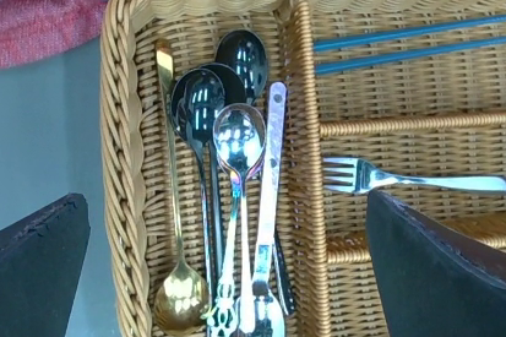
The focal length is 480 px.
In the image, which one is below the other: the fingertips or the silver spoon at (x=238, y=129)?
the fingertips
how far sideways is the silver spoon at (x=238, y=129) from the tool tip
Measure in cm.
right by 0.9 cm
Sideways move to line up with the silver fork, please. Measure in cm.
right by 9.2 cm
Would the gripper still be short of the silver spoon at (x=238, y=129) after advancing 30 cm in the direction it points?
no
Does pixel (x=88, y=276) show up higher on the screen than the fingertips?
no
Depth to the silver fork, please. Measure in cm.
~36.1 cm
